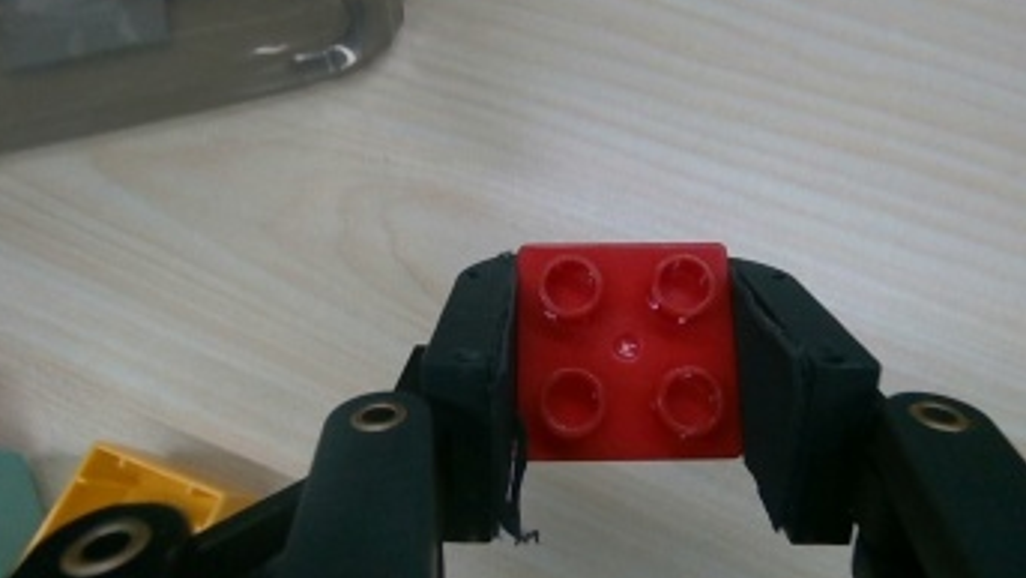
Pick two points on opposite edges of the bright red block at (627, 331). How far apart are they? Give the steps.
Physical size ≈ 3.0 cm
Edge pixels: (626, 248), (630, 457)
Size in the image = √((630 − 626)² + (457 − 248)²) = 209 px
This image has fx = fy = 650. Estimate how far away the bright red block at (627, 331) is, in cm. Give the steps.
Distance from the camera = focal length × physical size / size in the image = 650 × 3.0 / 209 = 9.3 cm
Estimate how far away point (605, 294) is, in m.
0.10
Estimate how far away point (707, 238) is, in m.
0.18
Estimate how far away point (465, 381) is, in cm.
7.1
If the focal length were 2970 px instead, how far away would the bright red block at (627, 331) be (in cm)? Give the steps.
Distance from the camera = focal length × physical size / size in the image = 2970 × 3.0 / 209 = 42.6 cm
